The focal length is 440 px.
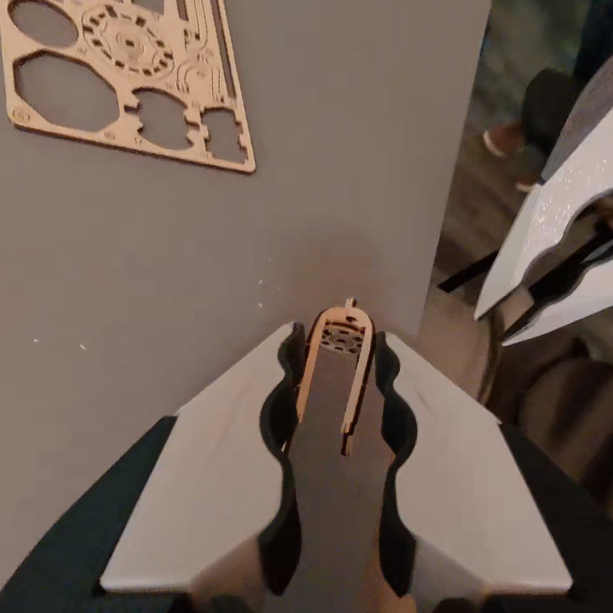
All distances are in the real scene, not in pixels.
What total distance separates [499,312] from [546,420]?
0.120 m

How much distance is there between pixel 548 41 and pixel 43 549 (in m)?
3.103

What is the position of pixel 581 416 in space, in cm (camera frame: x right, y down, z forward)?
(18.4, 7.4, 26.8)

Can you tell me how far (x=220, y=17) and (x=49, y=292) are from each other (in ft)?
0.546

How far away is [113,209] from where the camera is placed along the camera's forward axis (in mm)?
180

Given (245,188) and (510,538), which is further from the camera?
(245,188)

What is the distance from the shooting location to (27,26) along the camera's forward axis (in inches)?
7.65

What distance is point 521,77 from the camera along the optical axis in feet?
7.080

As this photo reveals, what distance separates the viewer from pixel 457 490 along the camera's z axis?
71 mm

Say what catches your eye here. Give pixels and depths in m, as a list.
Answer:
- cut-out wooden sheet (118, 20): 0.213 m

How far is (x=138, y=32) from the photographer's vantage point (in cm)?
21.6

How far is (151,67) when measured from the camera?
0.212 meters

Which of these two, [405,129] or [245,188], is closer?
[245,188]

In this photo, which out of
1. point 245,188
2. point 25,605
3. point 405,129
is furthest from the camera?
point 405,129

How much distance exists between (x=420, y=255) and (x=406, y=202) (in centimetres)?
3.3

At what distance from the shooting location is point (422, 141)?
0.299 meters

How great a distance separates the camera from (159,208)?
19.0 cm

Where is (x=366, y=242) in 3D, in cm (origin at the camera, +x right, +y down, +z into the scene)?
(3.3, -3.1, 23.9)
